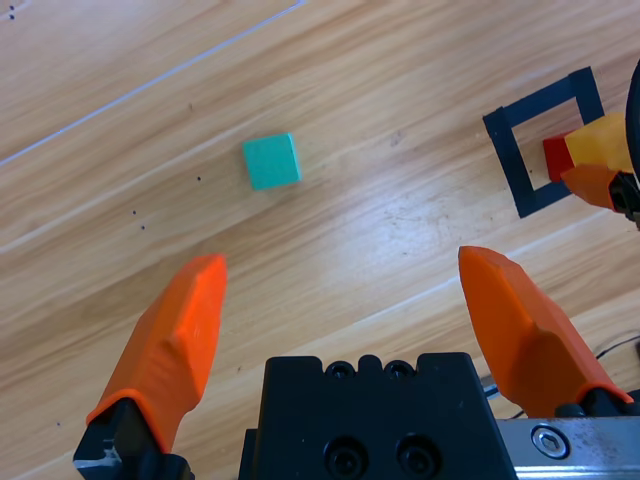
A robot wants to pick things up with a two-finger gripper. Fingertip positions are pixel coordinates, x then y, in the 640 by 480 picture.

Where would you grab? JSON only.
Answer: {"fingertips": [[241, 170], [309, 154]]}

